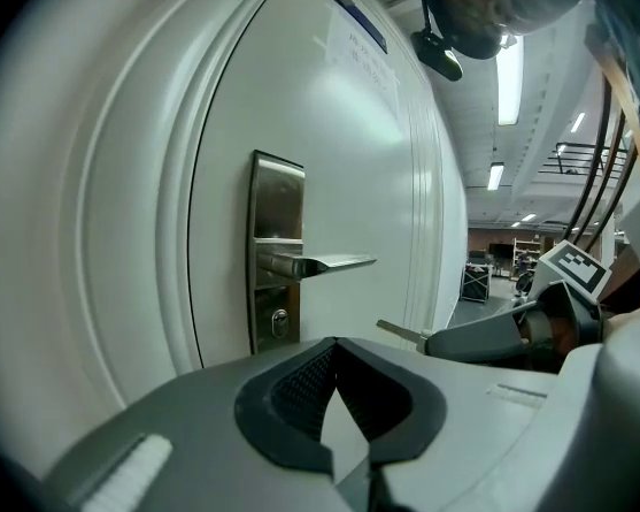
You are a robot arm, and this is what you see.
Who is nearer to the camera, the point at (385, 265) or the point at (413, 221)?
Of the point at (385, 265) and the point at (413, 221), the one in front from the camera's view is the point at (385, 265).
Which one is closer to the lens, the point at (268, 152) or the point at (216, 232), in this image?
Of the point at (268, 152) and the point at (216, 232), the lower depth value goes to the point at (216, 232).
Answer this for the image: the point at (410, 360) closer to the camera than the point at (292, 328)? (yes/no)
yes
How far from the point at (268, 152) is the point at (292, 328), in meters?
Between the point at (292, 328) and the point at (268, 152), the distance is 0.215 m.
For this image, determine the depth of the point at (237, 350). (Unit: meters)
The distance from the camera to the point at (237, 350) is 0.176 m.
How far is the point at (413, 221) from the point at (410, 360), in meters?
The real-world distance between the point at (413, 221) and the point at (410, 360) is approximately 0.516 m.
